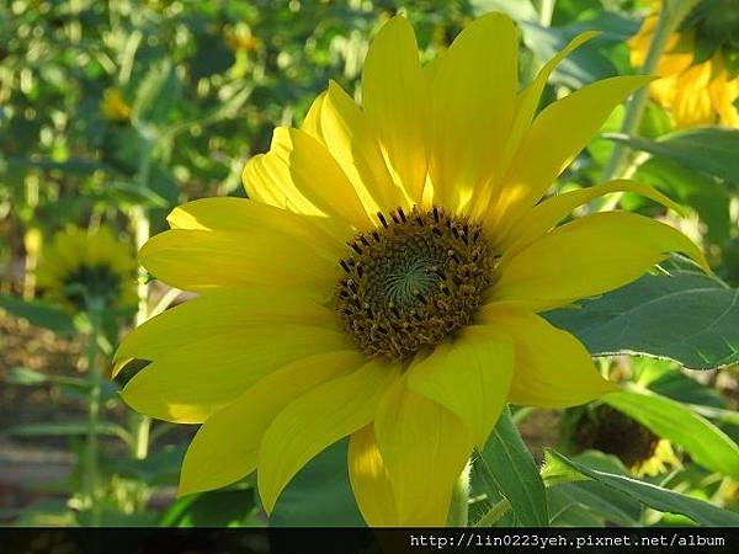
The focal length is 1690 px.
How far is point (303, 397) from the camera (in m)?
0.464
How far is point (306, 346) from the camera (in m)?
0.489
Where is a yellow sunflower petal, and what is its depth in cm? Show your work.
Pixel: (222, 369)
Endpoints: (126, 401), (343, 333)
Size in pixels = √((343 − 126)² + (401 − 333)²) = 227 px
True size ≈ 6.4 cm
Depth = focal length × true size ÷ size in pixels = 1690 × 6.4 ÷ 227 = 47.6 cm
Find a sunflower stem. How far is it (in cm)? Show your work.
Pixel: (142, 298)
Endpoints: (139, 458), (147, 140)
Size in pixels = √((147 − 139)² + (458 − 140)²) = 318 px
True size ≈ 19.7 cm
Depth = focal length × true size ÷ size in pixels = 1690 × 19.7 ÷ 318 = 104.7 cm
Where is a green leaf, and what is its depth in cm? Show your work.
Pixel: (68, 430)
Endpoints: (5, 430), (129, 433)
Size in pixels = √((129 − 5)² + (433 − 430)²) = 124 px
True size ≈ 7.8 cm
Depth = focal length × true size ÷ size in pixels = 1690 × 7.8 ÷ 124 = 106.3 cm
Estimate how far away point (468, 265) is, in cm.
49.9
